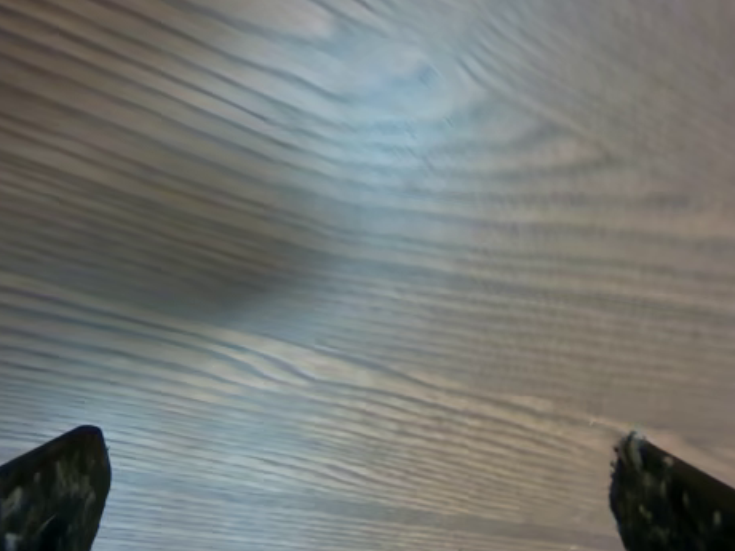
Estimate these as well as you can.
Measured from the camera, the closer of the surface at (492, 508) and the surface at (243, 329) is the surface at (243, 329).
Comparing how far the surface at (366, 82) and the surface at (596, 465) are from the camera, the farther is the surface at (596, 465).
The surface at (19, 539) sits 7.3 cm from the camera.
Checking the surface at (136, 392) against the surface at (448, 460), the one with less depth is the surface at (136, 392).
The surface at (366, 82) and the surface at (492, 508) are 22.8 cm apart.
